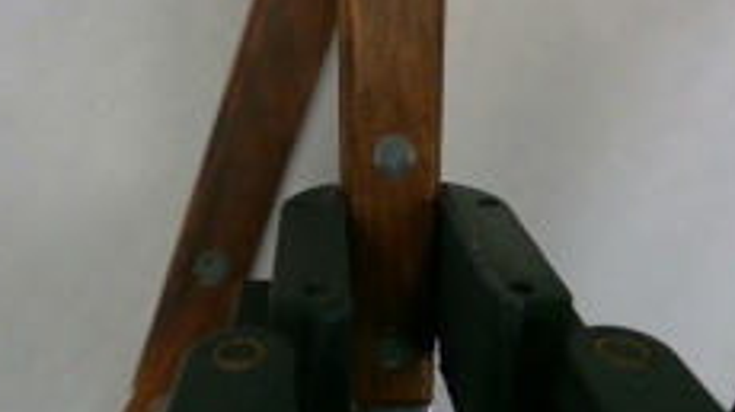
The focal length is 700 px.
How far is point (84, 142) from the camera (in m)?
0.127
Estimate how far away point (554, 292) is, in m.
0.072
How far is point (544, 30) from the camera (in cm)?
14.7
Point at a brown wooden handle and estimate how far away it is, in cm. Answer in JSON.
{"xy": [292, 17], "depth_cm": 12.5}
